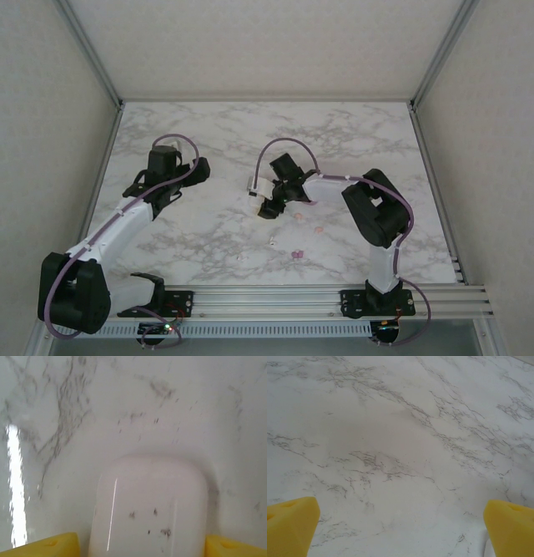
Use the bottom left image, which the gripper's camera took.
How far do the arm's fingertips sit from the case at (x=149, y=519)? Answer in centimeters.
Roughly 1.4 cm.
